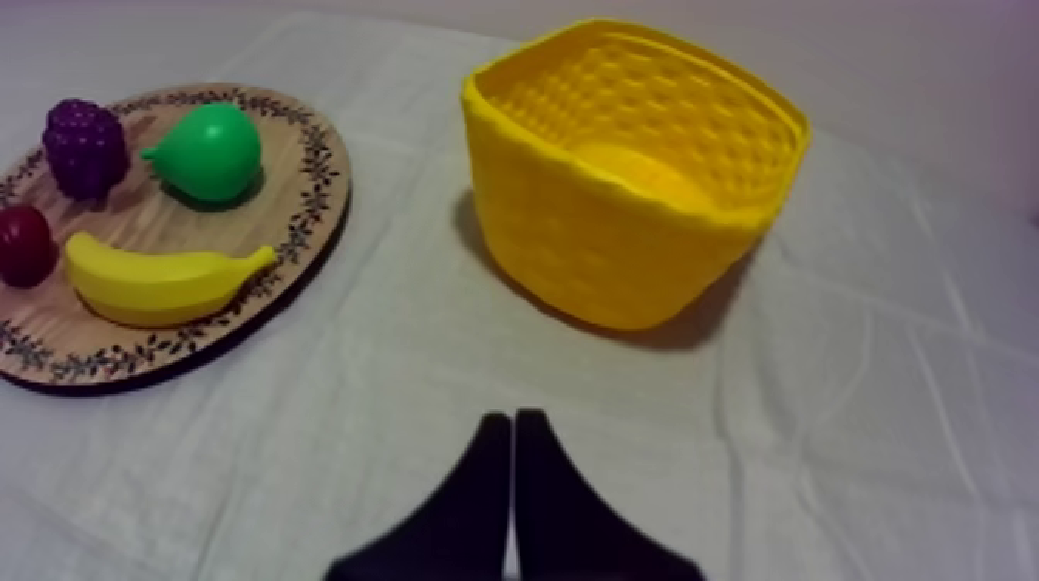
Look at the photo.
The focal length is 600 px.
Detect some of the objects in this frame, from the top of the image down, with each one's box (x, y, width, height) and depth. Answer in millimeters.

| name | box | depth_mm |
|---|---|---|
| yellow basket | [462, 20, 348, 309] | 446 |
| round wooden tray | [0, 83, 349, 311] | 250 |
| purple toy grapes | [43, 99, 87, 102] | 311 |
| green toy fruit | [142, 104, 119, 100] | 321 |
| yellow toy banana | [65, 232, 210, 96] | 252 |

